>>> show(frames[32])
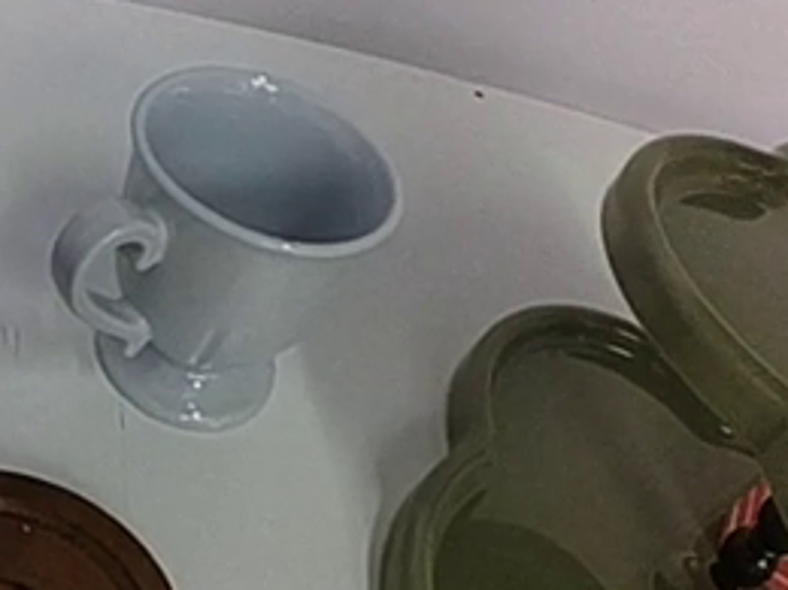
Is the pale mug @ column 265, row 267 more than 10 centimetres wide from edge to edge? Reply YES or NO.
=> NO.
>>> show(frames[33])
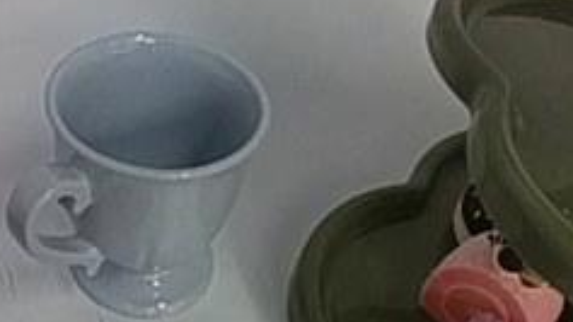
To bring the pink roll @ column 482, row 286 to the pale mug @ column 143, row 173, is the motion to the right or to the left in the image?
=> Left.
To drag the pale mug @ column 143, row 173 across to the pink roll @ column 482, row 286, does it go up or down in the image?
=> Down.
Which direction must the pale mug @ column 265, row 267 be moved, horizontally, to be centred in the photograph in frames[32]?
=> Right.
